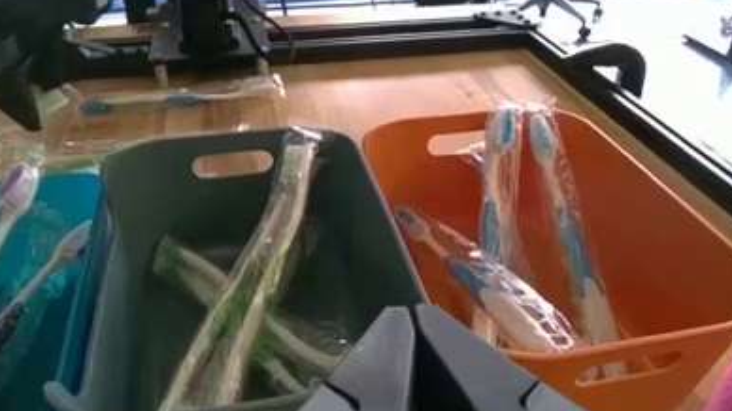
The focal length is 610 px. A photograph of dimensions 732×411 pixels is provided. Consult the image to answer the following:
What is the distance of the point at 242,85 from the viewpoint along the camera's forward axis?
2.027ft

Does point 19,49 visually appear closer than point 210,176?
No

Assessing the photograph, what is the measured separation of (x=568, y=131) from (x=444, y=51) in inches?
14.86

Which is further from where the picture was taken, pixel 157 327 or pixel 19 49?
pixel 19 49

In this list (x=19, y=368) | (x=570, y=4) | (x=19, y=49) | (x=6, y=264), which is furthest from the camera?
(x=570, y=4)

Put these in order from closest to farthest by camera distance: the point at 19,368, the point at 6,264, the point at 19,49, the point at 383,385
the point at 383,385 < the point at 19,368 < the point at 6,264 < the point at 19,49

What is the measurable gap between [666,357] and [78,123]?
0.52 meters

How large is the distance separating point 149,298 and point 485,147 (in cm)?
22.0

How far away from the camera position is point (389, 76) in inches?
26.28

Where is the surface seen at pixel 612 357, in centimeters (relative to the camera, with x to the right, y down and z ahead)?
(9.1, 5.6, 22.3)

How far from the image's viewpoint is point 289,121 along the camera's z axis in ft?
1.86

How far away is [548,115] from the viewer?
382mm

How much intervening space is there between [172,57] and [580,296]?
0.50 meters

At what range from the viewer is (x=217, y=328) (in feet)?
0.94

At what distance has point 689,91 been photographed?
9.320 ft

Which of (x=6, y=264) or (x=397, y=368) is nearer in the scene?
(x=397, y=368)

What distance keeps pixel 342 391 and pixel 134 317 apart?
291mm

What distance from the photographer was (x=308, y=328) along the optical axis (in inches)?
11.28

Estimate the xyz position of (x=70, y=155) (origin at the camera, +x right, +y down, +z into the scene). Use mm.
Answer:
(-247, -42, 505)

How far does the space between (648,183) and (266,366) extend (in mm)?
217

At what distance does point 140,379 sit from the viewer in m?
0.30

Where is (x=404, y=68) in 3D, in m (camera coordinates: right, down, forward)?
(0.043, -0.154, 0.690)

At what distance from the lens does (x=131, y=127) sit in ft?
1.82
